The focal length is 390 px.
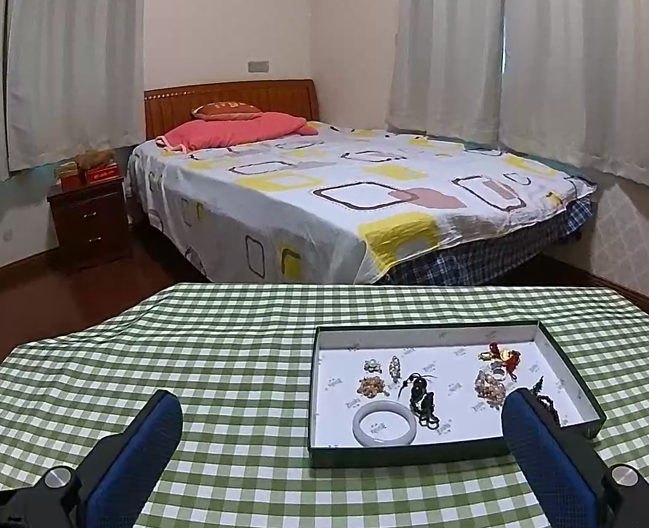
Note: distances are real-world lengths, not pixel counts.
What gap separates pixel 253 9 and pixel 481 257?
2535 millimetres

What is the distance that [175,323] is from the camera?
61.8cm

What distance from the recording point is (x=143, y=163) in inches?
78.00

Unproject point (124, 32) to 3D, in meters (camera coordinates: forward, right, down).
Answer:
(1.854, -1.227, -1.418)

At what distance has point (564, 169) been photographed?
61.43 inches

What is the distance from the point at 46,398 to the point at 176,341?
0.220m

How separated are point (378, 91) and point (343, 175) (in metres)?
1.569

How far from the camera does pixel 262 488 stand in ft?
1.069

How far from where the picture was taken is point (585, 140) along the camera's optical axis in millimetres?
1401

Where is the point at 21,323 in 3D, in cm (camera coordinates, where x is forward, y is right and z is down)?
(146.5, -147.6, 26.3)

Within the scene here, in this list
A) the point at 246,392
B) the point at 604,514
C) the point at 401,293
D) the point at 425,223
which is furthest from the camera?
the point at 425,223

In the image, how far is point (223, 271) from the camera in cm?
130.3

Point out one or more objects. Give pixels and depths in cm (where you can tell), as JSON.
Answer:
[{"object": "nightstand", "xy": [89, 225], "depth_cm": 191.9}, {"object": "shallow dark green tray", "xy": [566, 358], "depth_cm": 42.8}, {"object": "pale jade bangle", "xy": [385, 426]}, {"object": "green checked tablecloth", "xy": [280, 511], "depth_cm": 30.3}, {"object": "bed", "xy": [343, 193], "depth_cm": 100.2}]

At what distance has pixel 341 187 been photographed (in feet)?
3.491

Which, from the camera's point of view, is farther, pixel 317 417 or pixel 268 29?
pixel 268 29

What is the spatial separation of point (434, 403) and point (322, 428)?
0.134 meters

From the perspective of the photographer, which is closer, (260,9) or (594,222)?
(594,222)

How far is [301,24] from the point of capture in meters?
2.713
